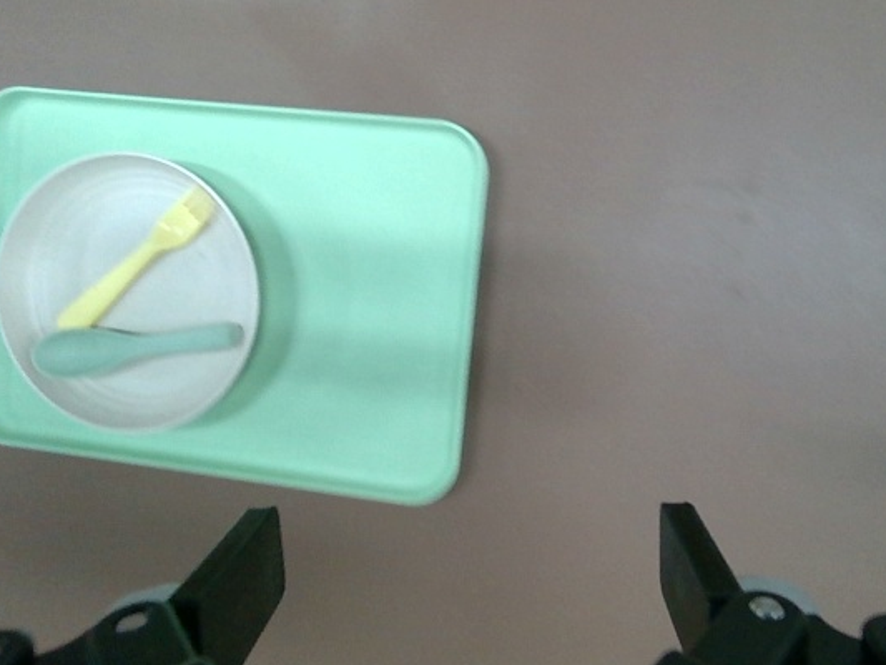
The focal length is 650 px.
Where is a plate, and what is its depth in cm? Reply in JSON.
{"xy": [95, 208], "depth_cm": 46.4}
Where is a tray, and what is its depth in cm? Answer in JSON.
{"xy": [361, 208], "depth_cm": 45.0}
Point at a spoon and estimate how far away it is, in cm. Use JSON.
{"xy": [72, 353], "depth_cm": 45.5}
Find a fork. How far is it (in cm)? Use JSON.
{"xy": [187, 216], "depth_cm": 45.2}
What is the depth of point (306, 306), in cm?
45.8
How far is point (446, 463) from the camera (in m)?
0.452
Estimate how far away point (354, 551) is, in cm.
46.5
